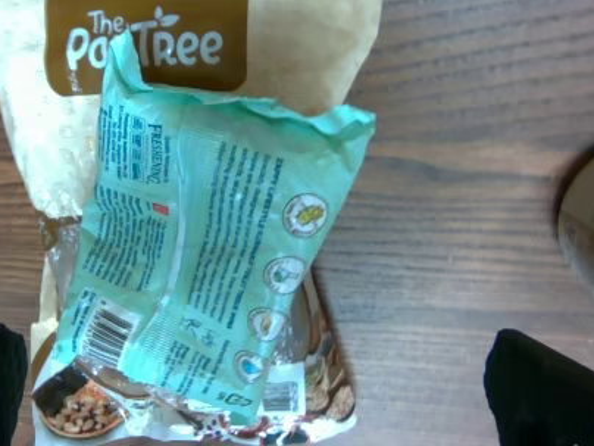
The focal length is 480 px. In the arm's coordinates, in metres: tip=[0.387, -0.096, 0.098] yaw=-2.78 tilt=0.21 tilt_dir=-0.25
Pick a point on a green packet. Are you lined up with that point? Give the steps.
Green packet: at (228, 171)
Going straight down, the gripper lands at: (271, 253)
Gap right in the image ≈ -0.012 m
Gap up in the image ≈ 0.024 m
Image right, in the arm's axes = (cos(yaw), sin(yaw)) = (cos(-2.78), sin(-2.78)) = (-0.935, -0.354)
Image up, in the arm's axes = (-sin(yaw), cos(yaw)) = (0.354, -0.935)
Move = gap right × image right + gap up × image up = -0.012 × (-0.935, -0.354) + 0.024 × (0.354, -0.935) = (0.020, -0.018) m
Target = tip + move = (0.387, -0.096) + (0.020, -0.018) = (0.407, -0.114) m
Distance to move = √(0.020² + (-0.018)²) = 0.027 m
Lined up (within 0.02 m)? 0.027 ≥ 0.02, so no
